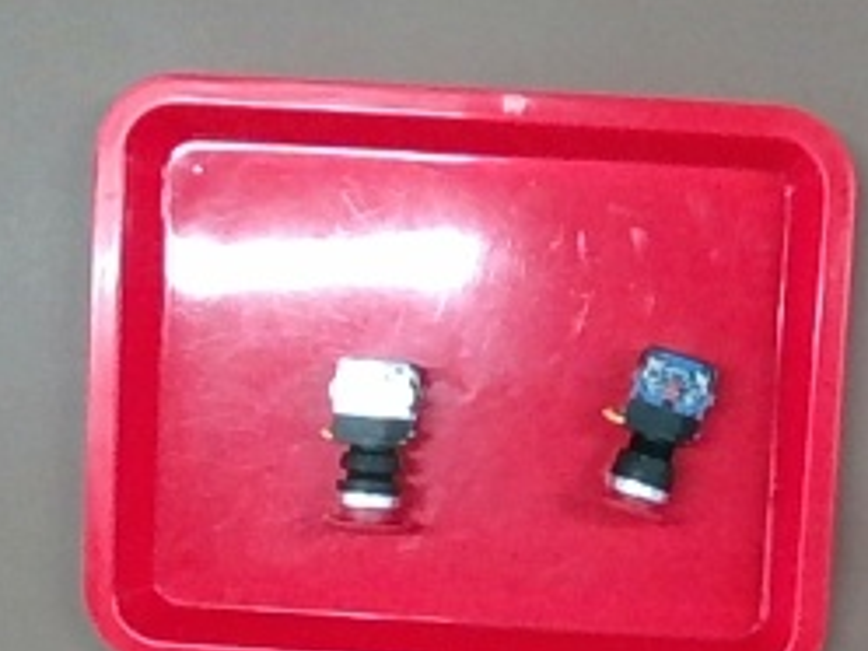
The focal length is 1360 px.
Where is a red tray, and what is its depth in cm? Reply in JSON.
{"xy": [498, 239], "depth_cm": 62.3}
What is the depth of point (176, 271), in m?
0.624
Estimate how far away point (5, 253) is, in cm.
62.4
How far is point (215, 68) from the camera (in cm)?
61.6
